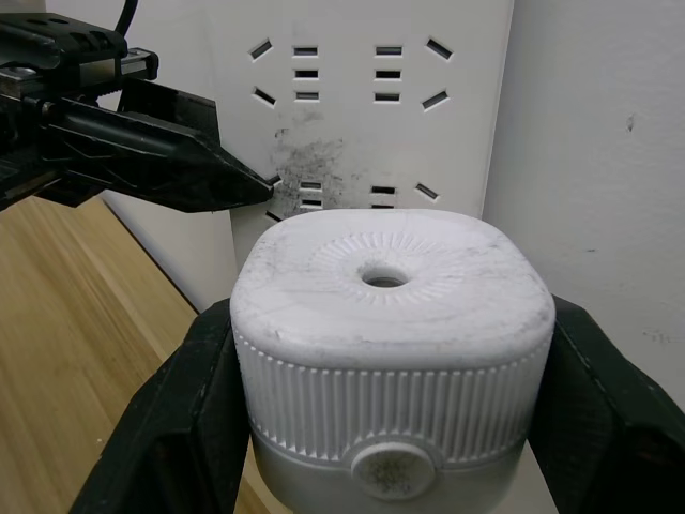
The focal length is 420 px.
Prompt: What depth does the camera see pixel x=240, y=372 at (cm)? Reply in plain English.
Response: The camera depth at pixel x=240, y=372 is 7.9 centimetres.

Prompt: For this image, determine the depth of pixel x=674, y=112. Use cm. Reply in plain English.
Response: Along the camera's viewing axis, pixel x=674, y=112 is 10.7 centimetres out.

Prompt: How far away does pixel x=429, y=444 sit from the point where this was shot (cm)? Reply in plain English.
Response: The range from the camera to pixel x=429, y=444 is 6.5 centimetres.

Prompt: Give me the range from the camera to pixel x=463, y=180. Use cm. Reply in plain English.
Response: From the viewpoint of this photo, pixel x=463, y=180 is 13.2 centimetres away.

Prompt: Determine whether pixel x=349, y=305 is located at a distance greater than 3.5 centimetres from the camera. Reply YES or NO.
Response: YES

